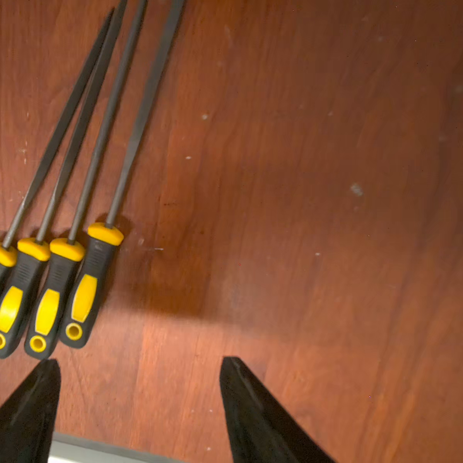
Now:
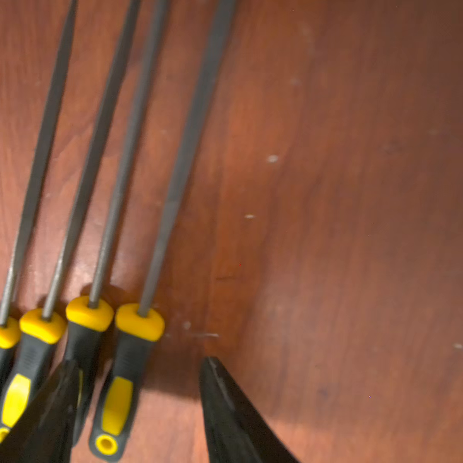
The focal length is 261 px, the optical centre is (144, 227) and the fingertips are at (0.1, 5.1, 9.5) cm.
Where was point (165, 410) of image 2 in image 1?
[121, 314]
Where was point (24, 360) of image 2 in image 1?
[19, 275]
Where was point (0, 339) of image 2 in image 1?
[3, 258]
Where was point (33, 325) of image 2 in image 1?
[28, 245]
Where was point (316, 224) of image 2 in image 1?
[232, 166]
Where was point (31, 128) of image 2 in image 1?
[30, 79]
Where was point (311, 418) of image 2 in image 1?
[226, 312]
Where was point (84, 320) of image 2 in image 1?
[64, 252]
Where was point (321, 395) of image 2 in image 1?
[232, 294]
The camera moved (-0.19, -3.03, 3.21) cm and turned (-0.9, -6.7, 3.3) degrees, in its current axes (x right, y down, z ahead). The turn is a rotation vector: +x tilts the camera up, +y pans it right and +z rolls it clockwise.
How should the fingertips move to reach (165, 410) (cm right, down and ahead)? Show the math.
Same point in image 1: (121, 314)
Lens distortion: small
With the camera's turn undone = (121, 314) rotated by (0.9, 6.7, -3.3) degrees = (156, 310)
Disparity in y = 310 - 410 = -100 px
Pixels from centre = 310 - 227 = 83 px
Depth = (focal length * move down - pixels from centre * move ahead) / disparity = (261 * (-3.03) - 83 * 3.21) / (-100) = (-790.83 - 266.43) / (-100) = -1057.26 / (-100) = 10.6 cm
Right of the camera ≈ 0.9 cm
Down from the camera ≈ 7.0 cm
Offset = (right, down, depth) - fingertips = (0.9, 7.0, 10.6) - (0.1, 5.1, 9.5) = (0.8, 1.9, 1.1) cm
Is that point where the fingertips would close? no
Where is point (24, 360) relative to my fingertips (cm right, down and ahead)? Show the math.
Same point in image 1: (19, 275)
Lens distortion: small
With the camera's turn undone = (19, 275) rotated by (0.9, 6.7, -3.3) degrees = (58, 275)
Disparity in y = 275 - 360 = -85 px
Pixels from centre = 275 - 227 = 48 px
Depth = (focal length * move down - pixels from centre * move ahead) / disparity = (261 * (-3.03) - 48 * 3.21) / (-85) = (-790.83 - 154.08) / (-85) = -944.91 / (-85) = 11.1 cm
Right of the camera ≈ -5.1 cm
Down from the camera ≈ 5.3 cm
Offset = (right, down, depth) - fingertips = (-5.1, 5.3, 11.1) - (0.1, 5.1, 9.5) = (-5.2, 0.2, 1.6) cm
Is that point where the fingertips would close? no
